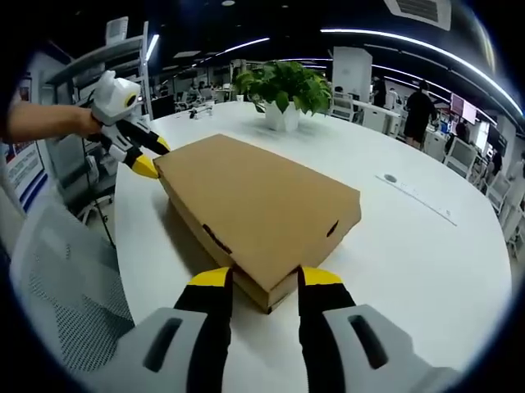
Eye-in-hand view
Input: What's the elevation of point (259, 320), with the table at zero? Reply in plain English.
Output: It's 0.0cm up.
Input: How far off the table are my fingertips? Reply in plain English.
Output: I'd estimate 7.8cm.
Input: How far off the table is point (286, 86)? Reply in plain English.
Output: It's 18.5cm up.
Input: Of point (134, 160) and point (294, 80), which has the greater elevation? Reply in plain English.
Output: It's point (294, 80).
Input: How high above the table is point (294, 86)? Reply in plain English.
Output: It's 18.6cm up.
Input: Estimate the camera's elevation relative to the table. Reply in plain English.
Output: It's 19.9cm up.
